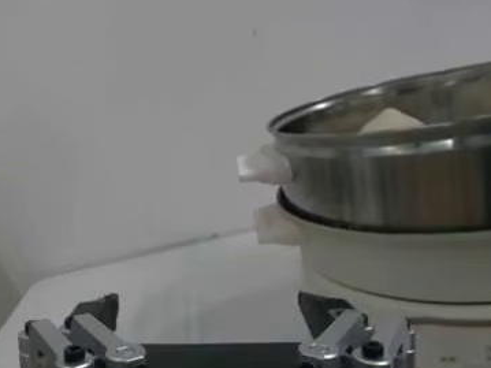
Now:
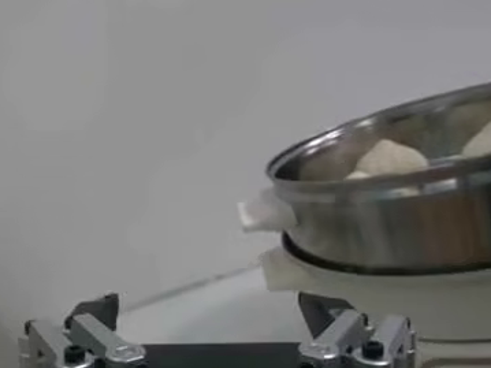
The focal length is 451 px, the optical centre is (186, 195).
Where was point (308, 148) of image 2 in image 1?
[313, 111]
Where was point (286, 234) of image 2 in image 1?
[282, 191]
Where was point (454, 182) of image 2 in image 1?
[451, 143]
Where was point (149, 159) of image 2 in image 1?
[156, 112]
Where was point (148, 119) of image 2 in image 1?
[158, 72]
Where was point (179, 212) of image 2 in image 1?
[181, 168]
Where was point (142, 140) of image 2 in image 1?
[151, 92]
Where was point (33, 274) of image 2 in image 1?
[32, 215]
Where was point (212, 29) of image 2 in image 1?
out of view
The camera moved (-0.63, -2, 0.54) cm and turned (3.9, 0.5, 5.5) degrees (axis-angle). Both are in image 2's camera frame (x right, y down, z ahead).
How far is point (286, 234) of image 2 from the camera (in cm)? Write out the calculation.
Match in image 1: (282, 191)
Lens distortion: small
Corrected for the turn = (282, 191) rotated by (-3.9, -0.5, -5.5) degrees = (279, 213)
Shift in y = 213 - 234 = -21 px
Pixels from centre = 213 - 195 = 18 px
Depth = (focal length * move down - pixels from centre * move ahead) / shift = (451 * (-2) - 18 * 0.54) / (-21) = (-902 - 9.72) / (-21) = -911.72 / (-21) = 43.4 cm
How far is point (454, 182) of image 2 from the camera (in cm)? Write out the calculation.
Match in image 1: (451, 143)
Lens distortion: small
Corrected for the turn = (451, 143) rotated by (-3.9, -0.5, -5.5) degrees = (439, 149)
Shift in y = 149 - 182 = -33 px
Pixels from centre = 149 - 195 = -46 px
Depth = (focal length * move down - pixels from centre * move ahead) / shift = (451 * (-2) - (-46) * 0.54) / (-33) = (-902 - (-24.84)) / (-33) = -877.16 / (-33) = 26.6 cm
